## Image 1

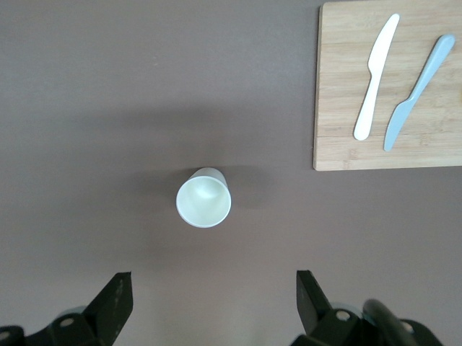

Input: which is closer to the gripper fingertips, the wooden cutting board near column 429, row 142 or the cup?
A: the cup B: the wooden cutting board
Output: A
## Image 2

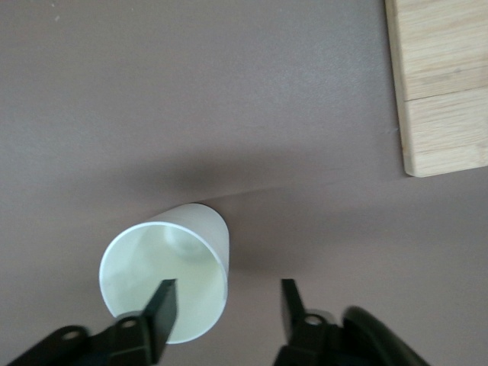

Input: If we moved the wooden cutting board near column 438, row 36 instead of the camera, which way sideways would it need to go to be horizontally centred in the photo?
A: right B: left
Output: B
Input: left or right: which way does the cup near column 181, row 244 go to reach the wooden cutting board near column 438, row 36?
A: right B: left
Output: A
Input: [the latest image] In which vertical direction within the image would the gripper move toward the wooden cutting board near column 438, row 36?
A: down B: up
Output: B
